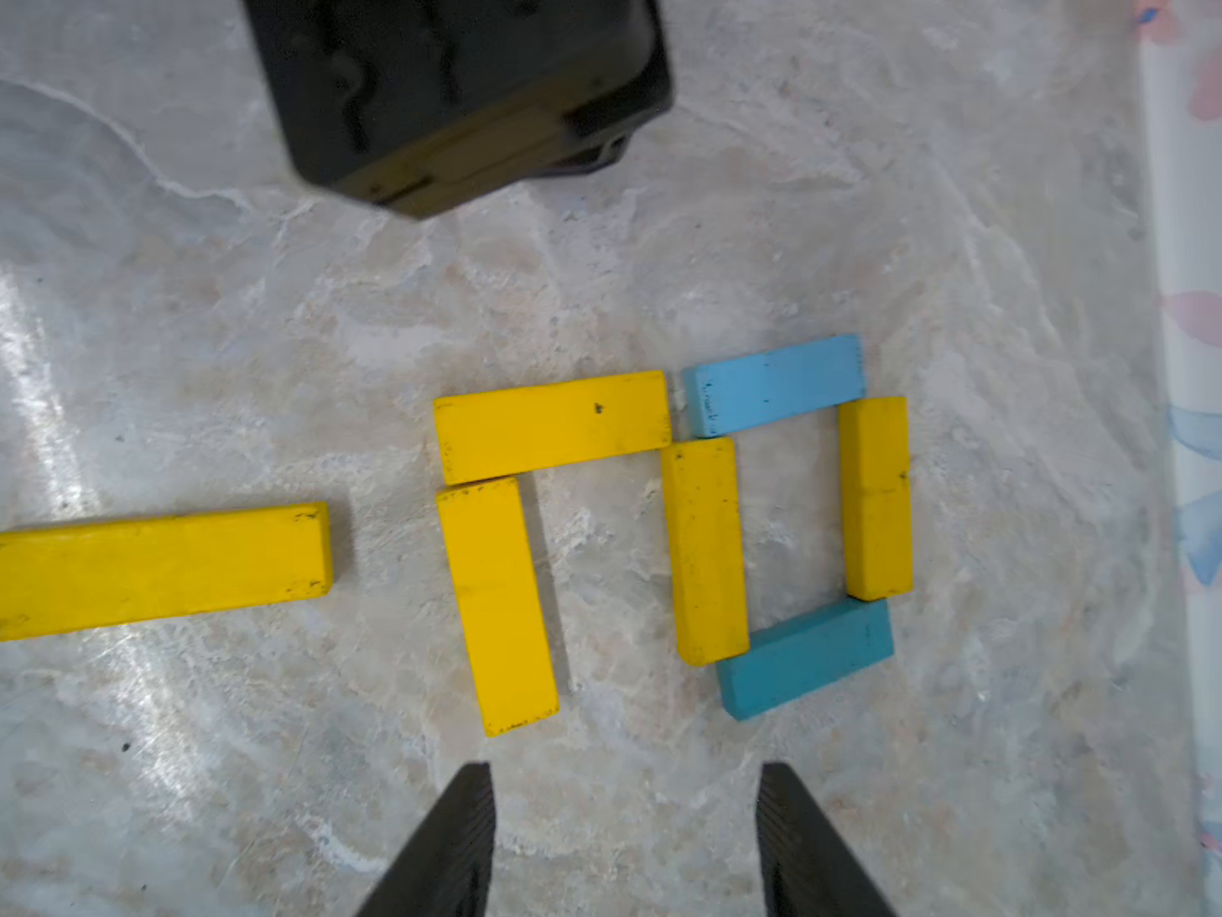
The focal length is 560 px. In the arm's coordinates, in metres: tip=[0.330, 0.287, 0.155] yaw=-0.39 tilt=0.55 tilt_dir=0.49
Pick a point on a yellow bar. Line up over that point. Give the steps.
Yellow bar: pixel (519, 430)
Spot straight below the gripper: (512, 595)
Gap right in the image ≈ 0.003 m
Gap up in the image ≈ 0.059 m
Image right, in the arm's axes = (cos(yaw), sin(yaw)) = (cos(-0.39), sin(-0.39)) = (0.925, -0.380)
Image up, in the arm's axes = (-sin(yaw), cos(yaw)) = (0.380, 0.925)
Move = gap right × image right + gap up × image up = 0.003 × (0.925, -0.380) + 0.059 × (0.380, 0.925) = (0.025, 0.053) m
Target = tip + move = (0.330, 0.287) + (0.025, 0.053) = (0.355, 0.340) m
Distance to move = √(0.025² + 0.053²) = 0.059 m
Lined up already (within 0.02 m)? 0.059 ≥ 0.02, so no
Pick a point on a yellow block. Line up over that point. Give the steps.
Yellow block: pixel (72, 577)
Spot straight below the gripper: (512, 595)
Gap right in the image ≈ -0.131 m
Gap up in the image ≈ 0.015 m
Image right, in the arm's axes = (cos(yaw), sin(yaw)) = (cos(-0.39), sin(-0.39)) = (0.925, -0.380)
Image up, in the arm's axes = (-sin(yaw), cos(yaw)) = (0.380, 0.925)
Move = gap right × image right + gap up × image up = -0.131 × (0.925, -0.380) + 0.015 × (0.380, 0.925) = (-0.115, 0.064) m
Target = tip + move = (0.330, 0.287) + (-0.115, 0.064) = (0.215, 0.351) m
Distance to move = √((-0.115)² + 0.064²) = 0.132 m
Lined up already (within 0.02 m)? 0.132 ≥ 0.02, so no
